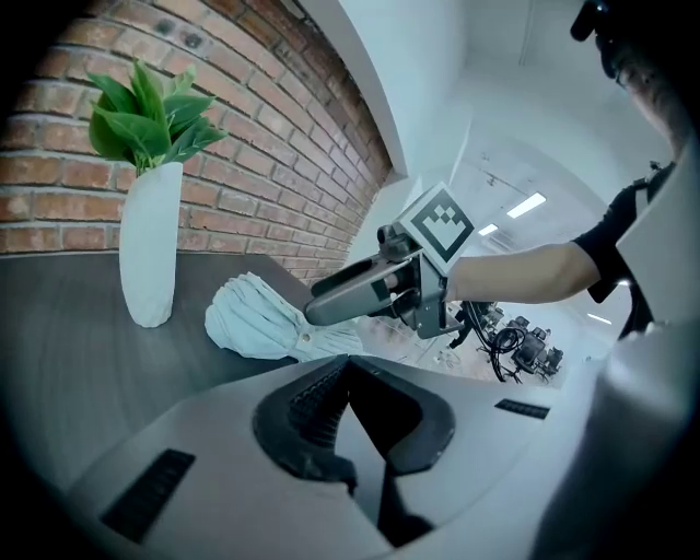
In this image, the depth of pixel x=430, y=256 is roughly 0.14 m.
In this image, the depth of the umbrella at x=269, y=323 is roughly 0.19 m.
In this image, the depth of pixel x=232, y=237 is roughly 0.41 m.
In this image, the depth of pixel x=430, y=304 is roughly 0.17 m.
